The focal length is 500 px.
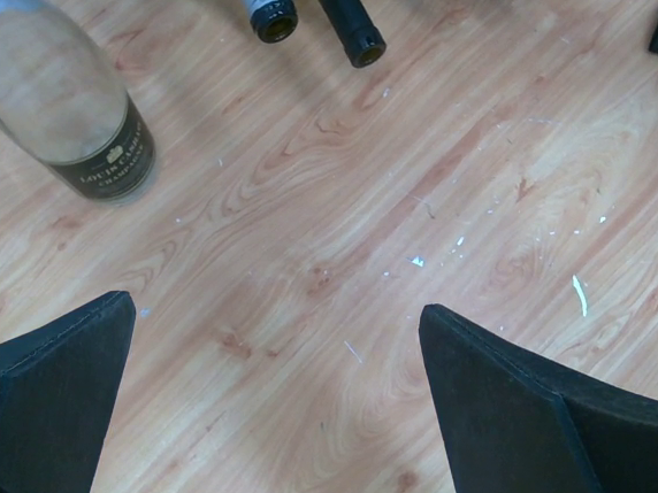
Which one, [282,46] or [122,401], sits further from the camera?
[282,46]

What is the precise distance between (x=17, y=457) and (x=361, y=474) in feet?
1.131

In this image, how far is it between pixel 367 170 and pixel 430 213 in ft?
0.217

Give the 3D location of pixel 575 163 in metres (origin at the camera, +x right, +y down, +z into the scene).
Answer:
(0.217, -0.074, 0.463)

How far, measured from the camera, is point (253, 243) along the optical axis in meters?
0.422

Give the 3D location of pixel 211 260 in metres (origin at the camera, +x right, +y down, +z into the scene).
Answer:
(-0.101, 0.012, 0.415)

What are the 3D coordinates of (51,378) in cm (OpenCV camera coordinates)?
(-5.6, 2.7, 9.4)

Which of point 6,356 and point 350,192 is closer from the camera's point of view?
point 6,356

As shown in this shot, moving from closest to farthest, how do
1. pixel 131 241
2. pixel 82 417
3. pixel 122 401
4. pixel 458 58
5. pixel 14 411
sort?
pixel 14 411 < pixel 82 417 < pixel 122 401 < pixel 131 241 < pixel 458 58

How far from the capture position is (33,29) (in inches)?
9.57

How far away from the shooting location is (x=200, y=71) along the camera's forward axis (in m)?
0.456

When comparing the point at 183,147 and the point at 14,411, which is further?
the point at 183,147

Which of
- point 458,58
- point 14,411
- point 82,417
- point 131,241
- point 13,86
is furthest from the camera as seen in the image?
point 458,58

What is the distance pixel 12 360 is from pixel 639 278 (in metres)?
0.477

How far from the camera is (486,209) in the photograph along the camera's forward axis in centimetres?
44.6

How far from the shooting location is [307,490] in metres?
0.381

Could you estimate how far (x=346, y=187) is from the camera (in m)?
0.441

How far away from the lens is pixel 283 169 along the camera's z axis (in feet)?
1.443

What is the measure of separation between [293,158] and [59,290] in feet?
0.763

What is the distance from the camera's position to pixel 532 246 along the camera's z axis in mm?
442

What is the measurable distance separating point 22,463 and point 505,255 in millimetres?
410

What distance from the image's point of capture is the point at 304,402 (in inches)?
15.56

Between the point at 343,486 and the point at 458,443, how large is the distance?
11.72 inches
